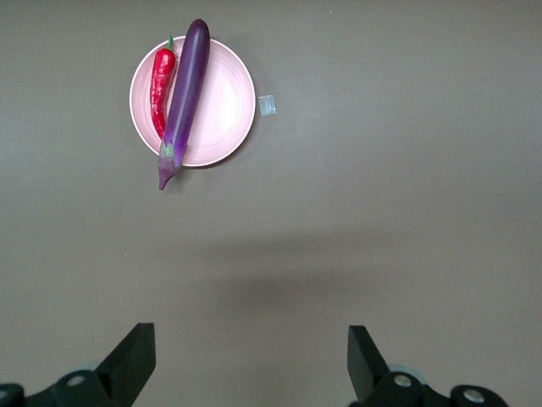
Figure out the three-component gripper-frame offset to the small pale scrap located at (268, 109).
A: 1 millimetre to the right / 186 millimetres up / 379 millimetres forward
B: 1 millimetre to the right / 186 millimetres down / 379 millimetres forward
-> A
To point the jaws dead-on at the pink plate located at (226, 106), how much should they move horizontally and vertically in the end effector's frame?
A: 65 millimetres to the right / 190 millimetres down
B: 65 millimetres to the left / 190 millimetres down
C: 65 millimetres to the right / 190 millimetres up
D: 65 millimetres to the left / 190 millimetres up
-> D
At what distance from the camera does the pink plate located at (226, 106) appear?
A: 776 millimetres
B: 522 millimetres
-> B
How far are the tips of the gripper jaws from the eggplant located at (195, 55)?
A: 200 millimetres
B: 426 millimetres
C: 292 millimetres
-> B
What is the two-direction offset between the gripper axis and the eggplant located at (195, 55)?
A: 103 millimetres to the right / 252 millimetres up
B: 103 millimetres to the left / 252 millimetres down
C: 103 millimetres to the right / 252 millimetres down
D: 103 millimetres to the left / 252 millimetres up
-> D
